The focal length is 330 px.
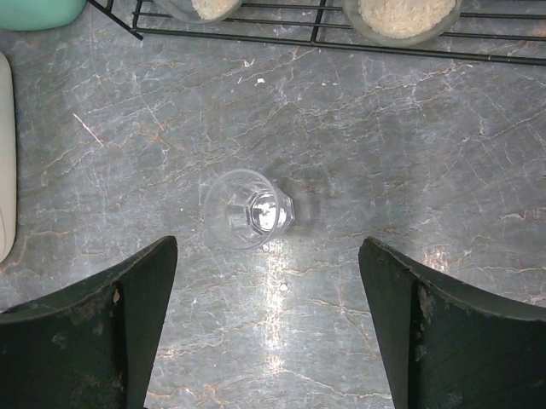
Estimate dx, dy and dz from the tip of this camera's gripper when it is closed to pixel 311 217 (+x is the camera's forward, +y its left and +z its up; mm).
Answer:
(158, -39, 7)

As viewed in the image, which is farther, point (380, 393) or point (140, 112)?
point (140, 112)

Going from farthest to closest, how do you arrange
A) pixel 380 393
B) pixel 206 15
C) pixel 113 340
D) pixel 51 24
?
pixel 51 24 > pixel 206 15 > pixel 380 393 > pixel 113 340

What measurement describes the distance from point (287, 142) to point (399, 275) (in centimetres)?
23.1

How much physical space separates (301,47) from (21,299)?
46.8 centimetres

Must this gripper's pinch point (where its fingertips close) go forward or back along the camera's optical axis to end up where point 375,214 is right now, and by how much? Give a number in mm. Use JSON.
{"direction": "forward", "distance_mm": 139}

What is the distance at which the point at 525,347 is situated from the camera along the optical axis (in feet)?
0.17

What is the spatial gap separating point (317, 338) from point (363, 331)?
0.04 metres

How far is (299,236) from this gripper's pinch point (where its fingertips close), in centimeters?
16.5

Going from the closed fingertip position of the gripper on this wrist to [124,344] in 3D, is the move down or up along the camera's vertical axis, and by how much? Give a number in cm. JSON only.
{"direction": "down", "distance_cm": 2.3}

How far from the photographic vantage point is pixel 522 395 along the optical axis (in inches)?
2.31

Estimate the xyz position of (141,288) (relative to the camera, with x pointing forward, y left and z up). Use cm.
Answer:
(10.9, 4.3, -2.7)

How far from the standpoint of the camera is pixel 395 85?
288mm

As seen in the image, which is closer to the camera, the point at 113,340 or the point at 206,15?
the point at 113,340

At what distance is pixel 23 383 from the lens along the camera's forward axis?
0.06 m

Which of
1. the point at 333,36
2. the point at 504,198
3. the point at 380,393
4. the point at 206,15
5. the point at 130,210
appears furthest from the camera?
the point at 130,210

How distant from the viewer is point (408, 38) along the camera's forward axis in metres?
0.26

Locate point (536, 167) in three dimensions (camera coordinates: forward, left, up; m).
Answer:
(0.250, -0.200, 0.028)

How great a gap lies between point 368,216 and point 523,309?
223 millimetres

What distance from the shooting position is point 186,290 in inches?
13.75

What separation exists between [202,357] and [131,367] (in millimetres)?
261

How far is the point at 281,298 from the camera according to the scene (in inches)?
12.35

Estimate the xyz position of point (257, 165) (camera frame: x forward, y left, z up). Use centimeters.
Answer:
(32.8, 1.4, 3.9)

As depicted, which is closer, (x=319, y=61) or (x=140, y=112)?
(x=319, y=61)

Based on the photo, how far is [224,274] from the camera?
0.34 metres

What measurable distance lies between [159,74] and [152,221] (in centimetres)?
16.7

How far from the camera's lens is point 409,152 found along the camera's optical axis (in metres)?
0.28
